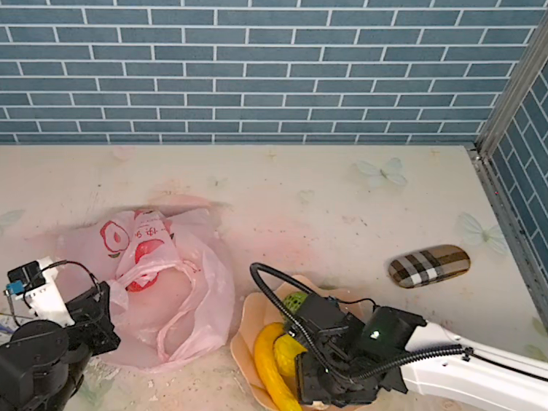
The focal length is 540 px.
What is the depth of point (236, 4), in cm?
99.9
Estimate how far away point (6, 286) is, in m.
0.615
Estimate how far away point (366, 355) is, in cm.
57.5
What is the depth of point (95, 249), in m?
0.918
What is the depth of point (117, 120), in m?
1.220
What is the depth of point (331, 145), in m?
1.257
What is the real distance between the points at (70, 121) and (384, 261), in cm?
74.2
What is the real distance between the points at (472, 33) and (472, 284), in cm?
48.9
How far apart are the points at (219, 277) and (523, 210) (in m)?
0.720
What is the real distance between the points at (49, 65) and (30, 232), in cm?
34.2
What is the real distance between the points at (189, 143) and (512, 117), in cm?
72.5
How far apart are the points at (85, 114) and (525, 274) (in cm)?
97.3
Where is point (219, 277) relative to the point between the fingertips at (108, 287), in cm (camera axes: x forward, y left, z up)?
13.0, -15.6, -0.6
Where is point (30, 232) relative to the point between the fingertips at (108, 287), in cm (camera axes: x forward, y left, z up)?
34.3, 22.2, 5.2
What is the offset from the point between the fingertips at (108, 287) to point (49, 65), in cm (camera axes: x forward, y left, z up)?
35.8, 18.8, 39.2
